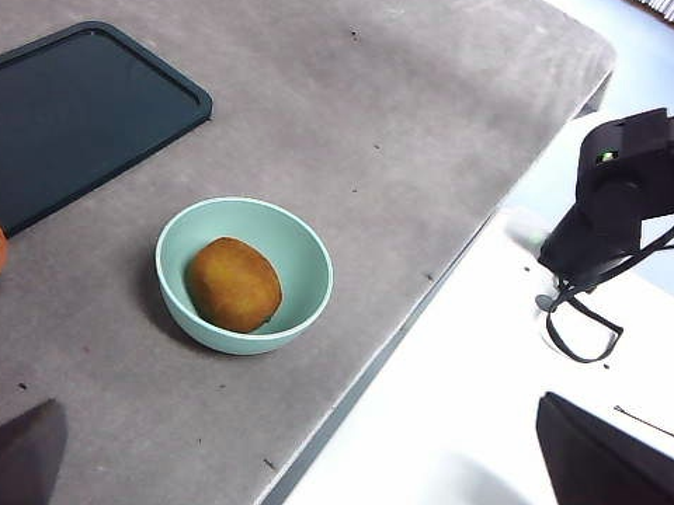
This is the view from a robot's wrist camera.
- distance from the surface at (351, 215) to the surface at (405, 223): 5.1 centimeters
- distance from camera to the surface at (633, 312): 58.8 centimeters
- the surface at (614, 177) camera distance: 49.8 centimeters
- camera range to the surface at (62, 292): 43.4 centimeters
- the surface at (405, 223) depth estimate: 58.2 centimeters
